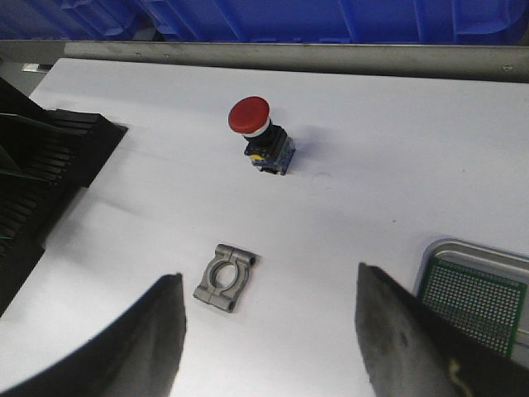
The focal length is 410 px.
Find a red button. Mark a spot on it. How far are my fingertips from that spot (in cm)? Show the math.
Where the fingertips would meet: at (272, 300), depth ≈ 11.7 cm
Red button: at (249, 115), depth ≈ 34.6 cm
Forward = object depth − fingertip depth = 34.6 − 11.7 = 22.9 cm
Right of the fingertips ≈ -1.4 cm
Down from the fingertips ≈ -9.5 cm
Distance = √(forward² + right² + down²) = √(22.9² + (-1.4)² + (-9.5)²) = 24.8 cm
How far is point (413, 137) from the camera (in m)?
0.363
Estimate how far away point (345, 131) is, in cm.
39.4
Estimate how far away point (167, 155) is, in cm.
47.6
